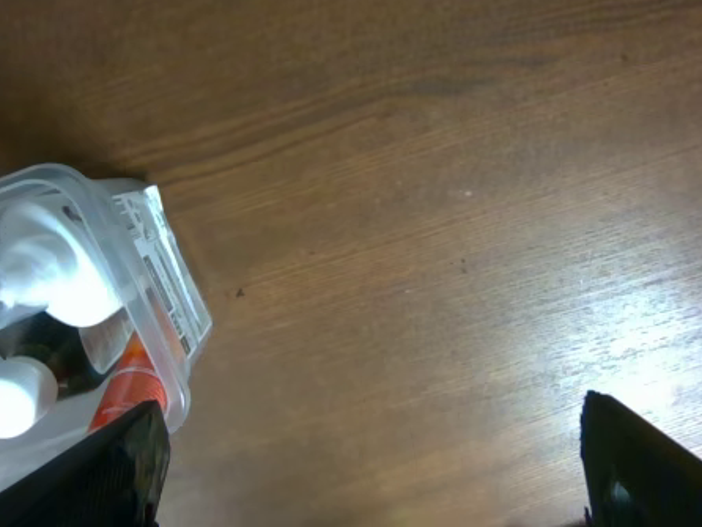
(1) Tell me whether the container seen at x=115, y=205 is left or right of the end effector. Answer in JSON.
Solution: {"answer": "left"}
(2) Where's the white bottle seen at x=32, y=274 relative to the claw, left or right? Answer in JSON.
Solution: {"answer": "left"}
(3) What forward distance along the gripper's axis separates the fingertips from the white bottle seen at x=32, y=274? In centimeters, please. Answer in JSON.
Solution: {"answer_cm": 9.8}
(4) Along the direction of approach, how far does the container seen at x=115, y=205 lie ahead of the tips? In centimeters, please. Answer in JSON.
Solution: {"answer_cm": 14.9}
